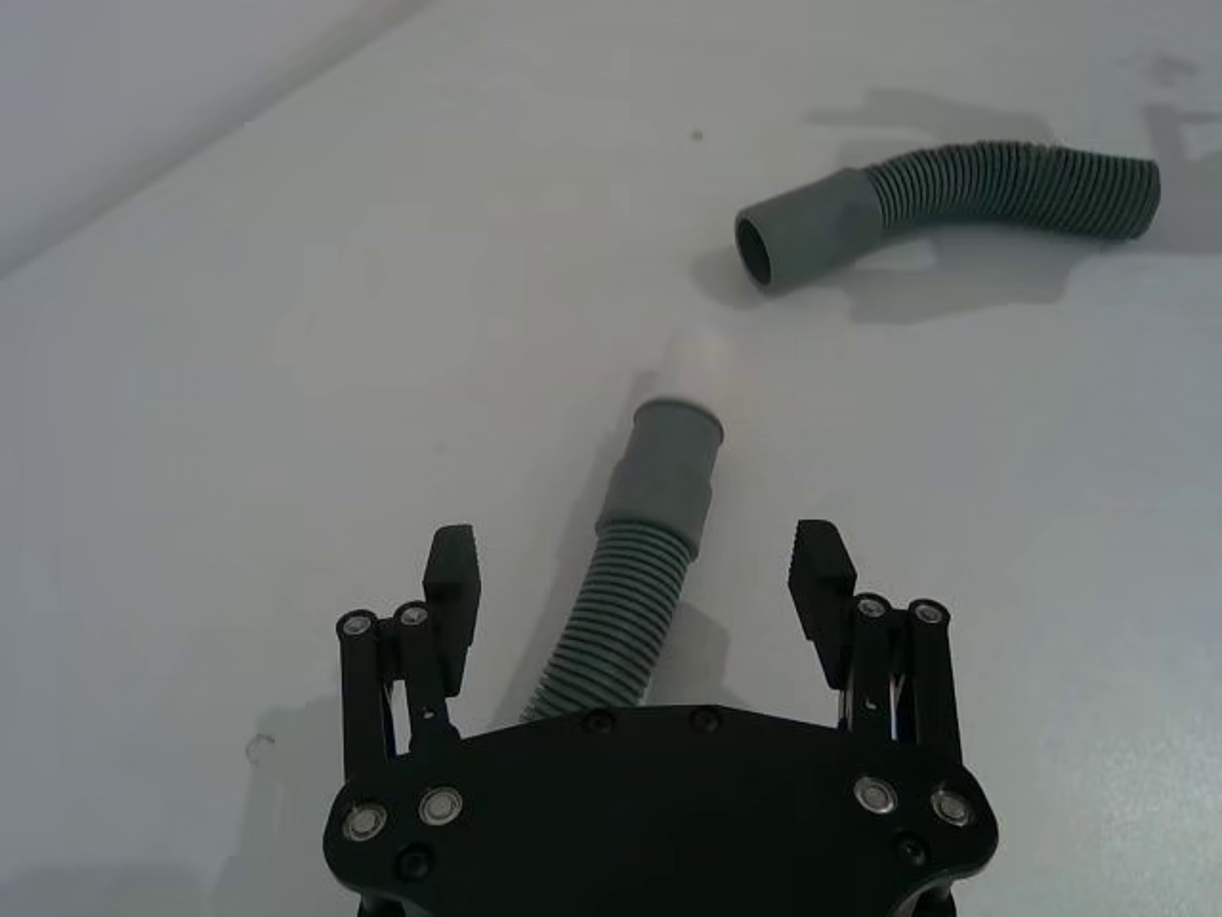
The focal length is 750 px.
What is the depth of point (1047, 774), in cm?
16.5
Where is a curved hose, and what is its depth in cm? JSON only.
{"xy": [825, 224], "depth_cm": 22.7}
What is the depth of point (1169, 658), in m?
0.181
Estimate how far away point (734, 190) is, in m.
0.271
